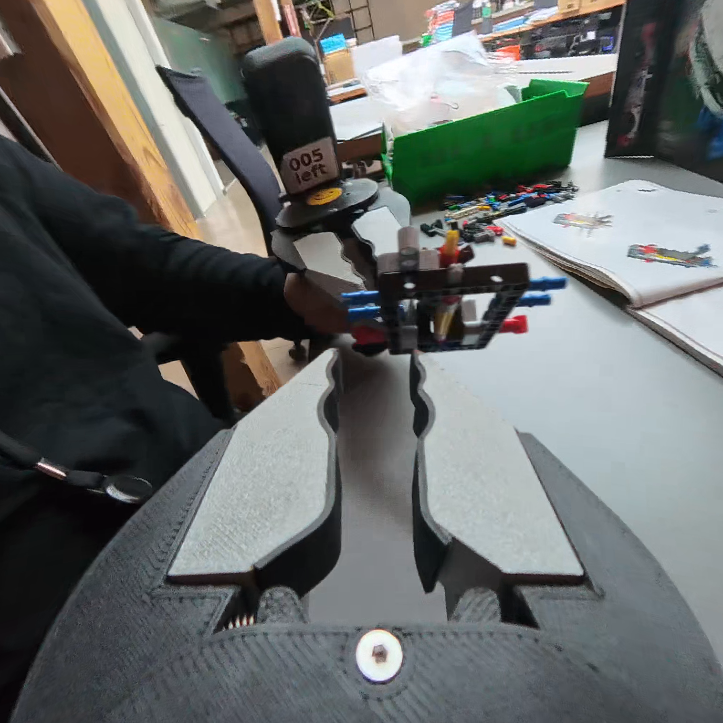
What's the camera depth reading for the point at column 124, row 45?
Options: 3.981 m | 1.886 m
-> 3.981 m
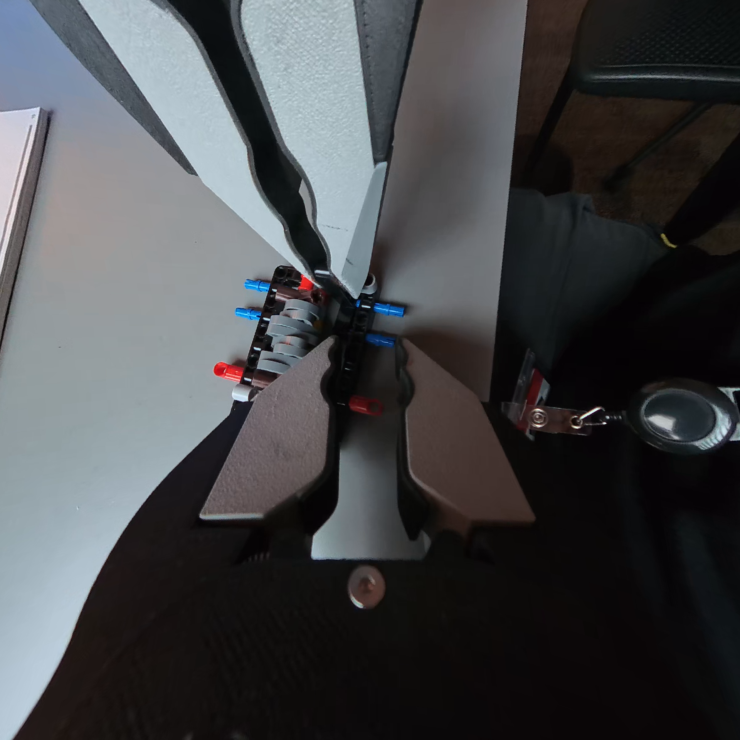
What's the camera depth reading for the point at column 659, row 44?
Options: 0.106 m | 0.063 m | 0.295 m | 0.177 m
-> 0.177 m
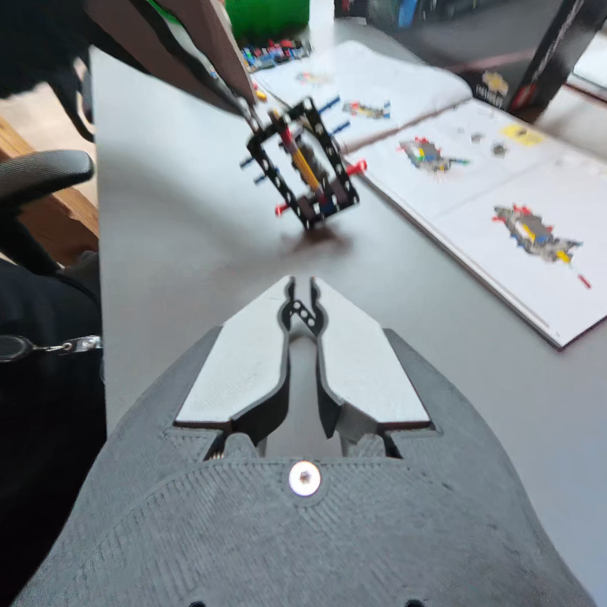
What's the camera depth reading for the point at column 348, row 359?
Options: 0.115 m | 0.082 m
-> 0.082 m
